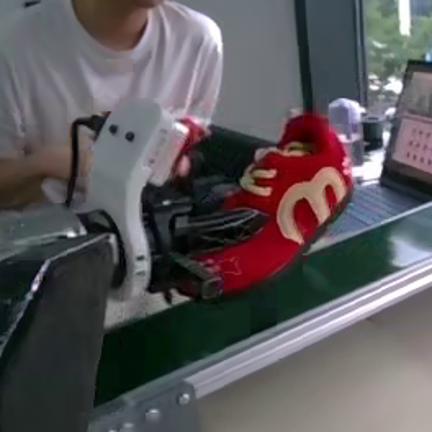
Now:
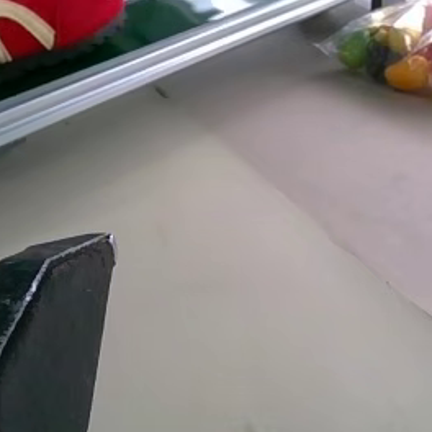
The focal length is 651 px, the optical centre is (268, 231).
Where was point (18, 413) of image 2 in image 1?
on the gripper
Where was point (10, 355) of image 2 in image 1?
on the gripper
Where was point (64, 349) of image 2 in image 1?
on the gripper
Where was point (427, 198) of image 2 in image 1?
out of view
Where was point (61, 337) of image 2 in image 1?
on the gripper
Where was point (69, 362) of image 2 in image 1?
on the gripper
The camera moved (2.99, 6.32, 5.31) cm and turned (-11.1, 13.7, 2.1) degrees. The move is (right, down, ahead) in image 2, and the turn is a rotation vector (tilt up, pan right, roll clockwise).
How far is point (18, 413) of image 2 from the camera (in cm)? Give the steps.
Same point in image 1: it moves with the camera, so can't triangulate
Depth ≈ 6.3 cm
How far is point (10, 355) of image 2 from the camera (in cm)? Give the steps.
Same point in image 1: it moves with the camera, so can't triangulate
Depth ≈ 6.3 cm
